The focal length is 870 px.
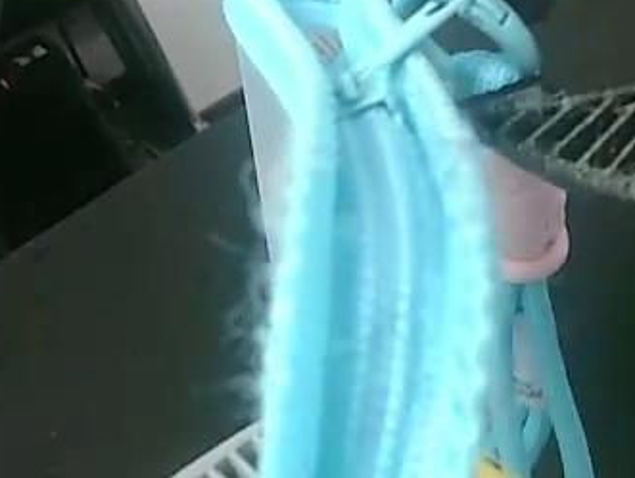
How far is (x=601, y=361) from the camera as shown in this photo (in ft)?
1.048

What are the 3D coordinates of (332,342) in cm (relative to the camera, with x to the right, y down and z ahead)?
(0.2, 1.2, 9.9)

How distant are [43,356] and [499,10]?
367mm

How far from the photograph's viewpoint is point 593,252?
0.361 metres

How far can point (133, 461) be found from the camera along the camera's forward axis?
378 millimetres

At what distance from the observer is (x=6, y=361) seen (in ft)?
1.522

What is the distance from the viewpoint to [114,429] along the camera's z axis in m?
0.397

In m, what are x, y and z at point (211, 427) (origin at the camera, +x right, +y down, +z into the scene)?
(-0.044, 0.079, 0.373)

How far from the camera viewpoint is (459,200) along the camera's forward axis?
0.097 m

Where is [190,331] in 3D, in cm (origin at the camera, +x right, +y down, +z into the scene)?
(-6.0, 4.4, 42.6)

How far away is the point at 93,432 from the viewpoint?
0.400 metres

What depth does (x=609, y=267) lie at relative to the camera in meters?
0.352

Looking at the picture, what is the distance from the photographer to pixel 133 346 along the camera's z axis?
0.434 meters
